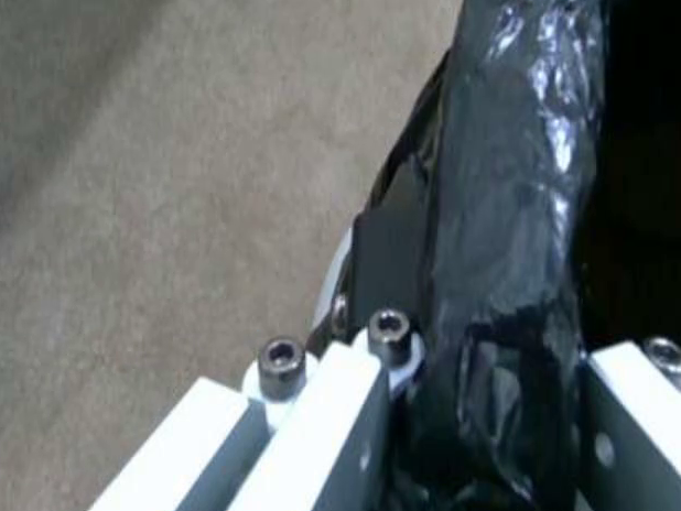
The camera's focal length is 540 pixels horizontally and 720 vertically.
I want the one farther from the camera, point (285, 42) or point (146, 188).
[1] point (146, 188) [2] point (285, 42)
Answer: 2
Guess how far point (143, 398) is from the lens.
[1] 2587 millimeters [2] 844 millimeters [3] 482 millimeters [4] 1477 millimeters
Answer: 3
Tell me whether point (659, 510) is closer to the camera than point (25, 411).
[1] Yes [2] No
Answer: 1
